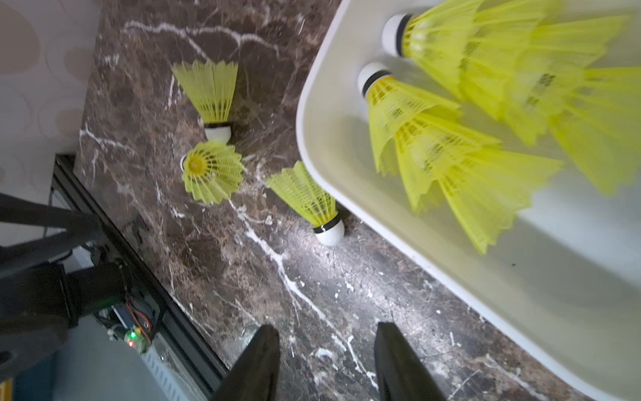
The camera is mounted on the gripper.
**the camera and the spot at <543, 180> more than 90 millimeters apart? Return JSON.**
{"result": true}

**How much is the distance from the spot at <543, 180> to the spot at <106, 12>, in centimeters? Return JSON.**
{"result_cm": 60}

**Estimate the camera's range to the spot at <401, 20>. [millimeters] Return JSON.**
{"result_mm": 174}

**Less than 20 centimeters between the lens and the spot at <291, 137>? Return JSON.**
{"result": false}

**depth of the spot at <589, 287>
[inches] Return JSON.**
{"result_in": 6}

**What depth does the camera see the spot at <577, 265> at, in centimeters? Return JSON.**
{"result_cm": 16}

